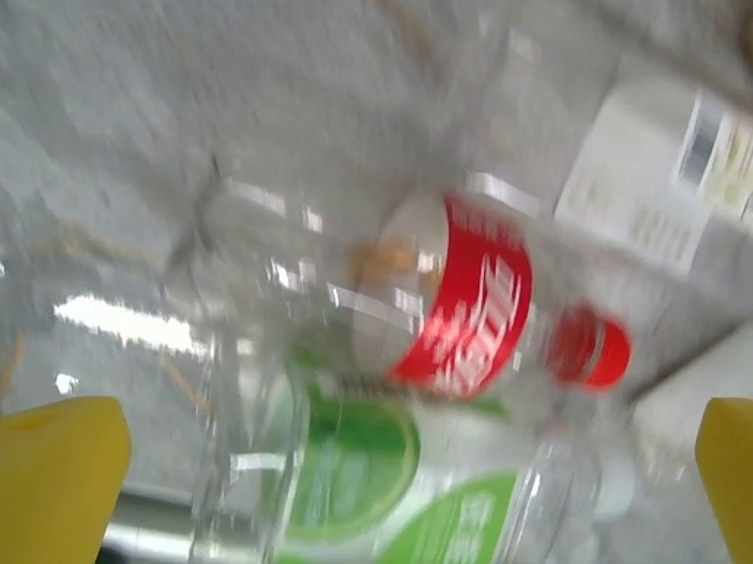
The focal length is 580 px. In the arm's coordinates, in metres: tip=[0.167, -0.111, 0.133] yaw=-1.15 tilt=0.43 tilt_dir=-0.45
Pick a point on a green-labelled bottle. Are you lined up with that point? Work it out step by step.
Green-labelled bottle: at (367, 462)
Where the gripper would land: (298, 257)
Gap right in the picture: about 0.010 m
Gap up in the picture: about -0.051 m
Picture right, in the arm's axes = (cos(yaw), sin(yaw)) = (cos(-1.15), sin(-1.15)) = (0.408, -0.913)
Picture up, in the arm's axes = (-sin(yaw), cos(yaw)) = (0.913, 0.408)
Move = gap right * picture right + gap up * picture up = 0.010 * (0.408, -0.913) + (-0.051) * (0.913, 0.408) = (-0.042, -0.030) m
Target = tip + move = (0.167, -0.111) + (-0.042, -0.030) = (0.125, -0.141) m
Distance to move = sqrt((-0.042)^2 + (-0.030)^2) = 0.052 m
Lined up (within 0.02 m)? 0.052 >= 0.02, so no
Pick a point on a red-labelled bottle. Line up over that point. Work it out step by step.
Red-labelled bottle: at (477, 316)
Where the gripper would land: (298, 257)
Gap right in the picture: about 0.041 m
Gap up in the picture: about -0.006 m
Picture right, in the arm's axes = (cos(yaw), sin(yaw)) = (cos(-1.15), sin(-1.15)) = (0.408, -0.913)
Picture up, in the arm's axes = (-sin(yaw), cos(yaw)) = (0.913, 0.408)
Move = gap right * picture right + gap up * picture up = 0.041 * (0.408, -0.913) + (-0.006) * (0.913, 0.408) = (0.011, -0.040) m
Target = tip + move = (0.167, -0.111) + (0.011, -0.040) = (0.178, -0.151) m
Distance to move = sqrt(0.011^2 + (-0.040)^2) = 0.041 m
Lined up already (within 0.02 m)? 0.041 >= 0.02, so no
